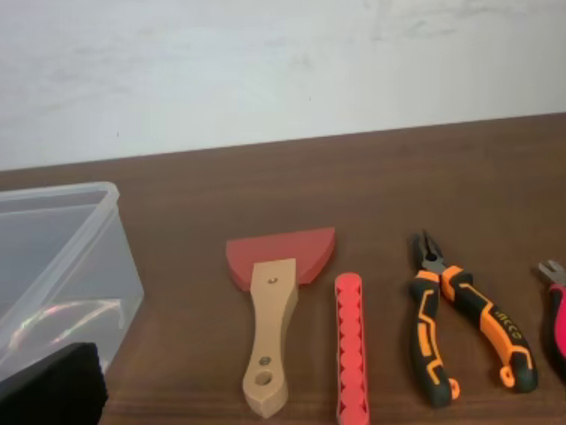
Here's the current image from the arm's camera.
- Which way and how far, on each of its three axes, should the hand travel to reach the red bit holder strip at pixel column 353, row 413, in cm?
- Right 1.2 cm, down 14.5 cm, forward 11.4 cm
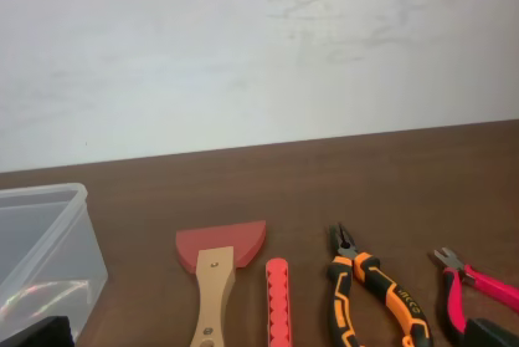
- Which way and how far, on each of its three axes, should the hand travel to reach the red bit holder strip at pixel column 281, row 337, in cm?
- Right 1.2 cm, down 14.0 cm, forward 14.1 cm
